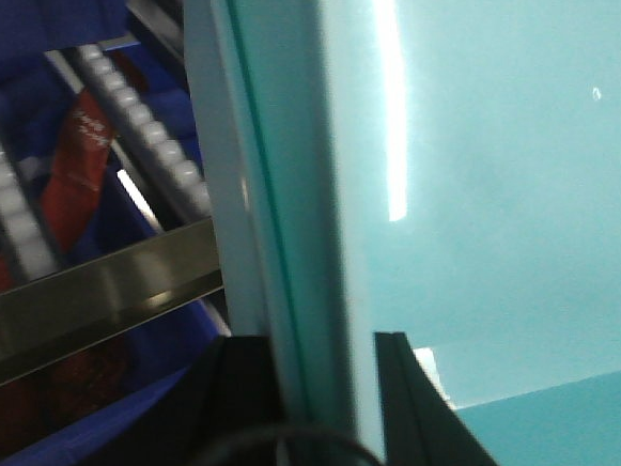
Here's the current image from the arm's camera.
[request] How far does the camera sit from the pale blue bin at (503, 196)? No need to be exact. Reply in plain English.
[reply] Judging by eye, the pale blue bin at (503, 196) is 0.18m from the camera.
[request] What distance separates the surface at (316, 441) from the camera? No need to be exact. Reply in plain English.
[reply] The photo places the surface at (316, 441) at a depth of 0.09m.
[request] Which is nearer to the camera, would you say: the surface at (295, 223) or the surface at (355, 2)? Reply in plain English.
[reply] Weighing the surface at (295, 223) against the surface at (355, 2) for camera distance, the nearer is the surface at (295, 223).
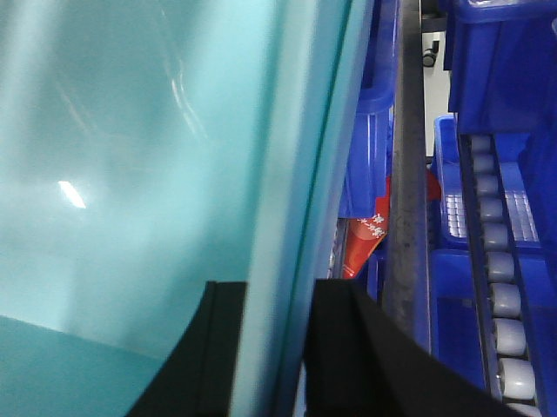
[request] How far does the camera sit from the grey rail at (407, 173)? No need to be exact. Reply in plain English.
[reply] Judging by eye, the grey rail at (407, 173) is 0.45m from the camera.
[request] What distance separates the surface at (104, 248) from the camera? No need to be exact. Reply in plain English.
[reply] The photo places the surface at (104, 248) at a depth of 0.22m.
[request] Which is nearer to the camera, would you say: the surface at (184, 341) or the surface at (258, 107)? Reply in plain English.
[reply] Weighing the surface at (184, 341) against the surface at (258, 107) for camera distance, the nearer is the surface at (184, 341).
